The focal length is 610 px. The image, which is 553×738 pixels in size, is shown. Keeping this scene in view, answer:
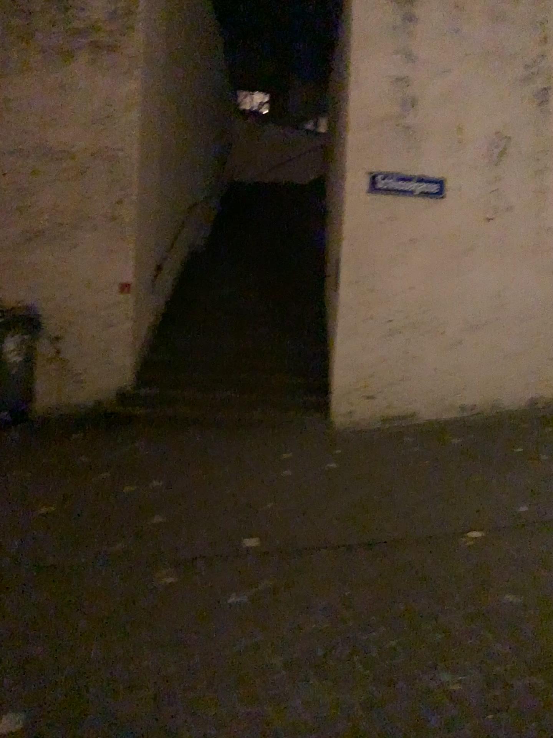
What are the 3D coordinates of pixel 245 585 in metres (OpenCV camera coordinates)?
(-0.16, 1.17, 3.20)

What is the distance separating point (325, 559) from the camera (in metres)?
3.54

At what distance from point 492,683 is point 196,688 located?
115cm

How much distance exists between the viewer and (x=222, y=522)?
4.12 m

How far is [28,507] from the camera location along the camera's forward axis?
4.33 m

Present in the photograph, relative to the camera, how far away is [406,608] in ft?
9.68

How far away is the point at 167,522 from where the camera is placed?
13.4 ft

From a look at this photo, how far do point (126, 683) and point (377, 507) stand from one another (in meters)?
2.45

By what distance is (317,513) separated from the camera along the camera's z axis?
429 centimetres

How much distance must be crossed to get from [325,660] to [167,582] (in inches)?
41.5

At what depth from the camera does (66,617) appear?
9.32ft

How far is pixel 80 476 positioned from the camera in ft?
16.4

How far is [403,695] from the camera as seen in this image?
7.50ft

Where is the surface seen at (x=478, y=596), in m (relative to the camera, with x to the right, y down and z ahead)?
(1.02, 1.18, 3.08)

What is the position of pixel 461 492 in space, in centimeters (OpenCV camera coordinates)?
(142, 101, 468)
